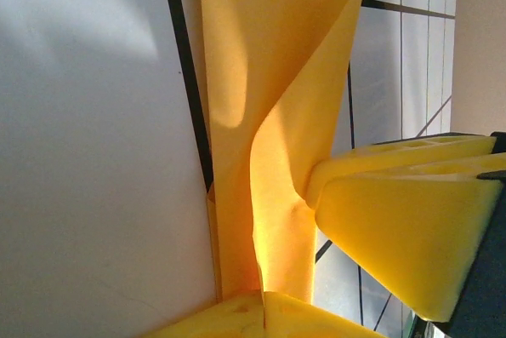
* **the orange-yellow paper at pixel (278, 42) fingertip range:** 7.4 centimeters
